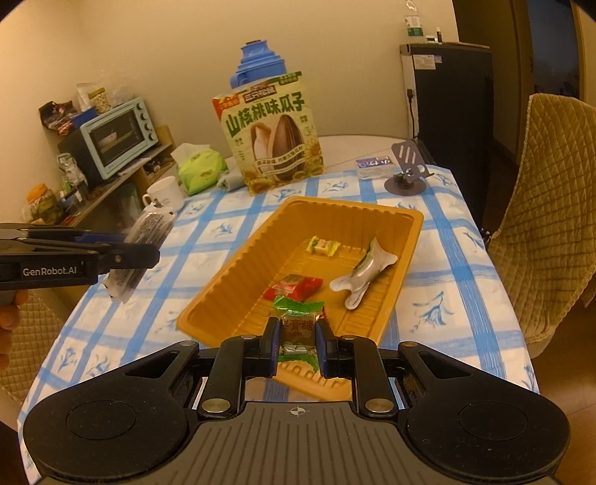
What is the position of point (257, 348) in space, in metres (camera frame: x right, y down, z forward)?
(-0.014, 0.032, 0.095)

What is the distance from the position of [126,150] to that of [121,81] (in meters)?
0.42

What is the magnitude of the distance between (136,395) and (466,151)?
107.3 cm

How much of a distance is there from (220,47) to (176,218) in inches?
36.37

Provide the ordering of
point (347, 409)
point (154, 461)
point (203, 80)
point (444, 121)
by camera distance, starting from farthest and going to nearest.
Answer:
point (203, 80) > point (444, 121) > point (347, 409) > point (154, 461)

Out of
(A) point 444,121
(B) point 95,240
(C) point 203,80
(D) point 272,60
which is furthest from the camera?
(C) point 203,80

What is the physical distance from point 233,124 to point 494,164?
2494mm

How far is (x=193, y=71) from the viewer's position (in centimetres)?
106.4

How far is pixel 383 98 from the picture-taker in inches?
41.09

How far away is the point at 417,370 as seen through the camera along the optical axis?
7.0 centimetres

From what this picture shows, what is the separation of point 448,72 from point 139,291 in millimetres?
1046

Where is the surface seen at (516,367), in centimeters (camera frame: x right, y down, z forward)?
(23.8, 11.8, 21.5)

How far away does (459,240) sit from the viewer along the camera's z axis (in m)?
0.38

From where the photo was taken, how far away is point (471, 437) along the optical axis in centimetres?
4.0

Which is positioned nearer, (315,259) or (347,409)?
(347,409)

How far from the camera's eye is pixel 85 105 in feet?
3.10

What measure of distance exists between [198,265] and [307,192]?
27.5cm

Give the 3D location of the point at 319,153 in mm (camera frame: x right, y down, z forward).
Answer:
(49, -242, 613)

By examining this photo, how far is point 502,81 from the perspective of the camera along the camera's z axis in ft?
5.50

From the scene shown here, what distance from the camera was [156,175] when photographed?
1.26 m

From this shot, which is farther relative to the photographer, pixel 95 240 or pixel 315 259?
pixel 315 259

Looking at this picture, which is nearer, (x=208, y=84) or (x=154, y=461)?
(x=154, y=461)

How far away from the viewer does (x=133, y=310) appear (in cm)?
42.5
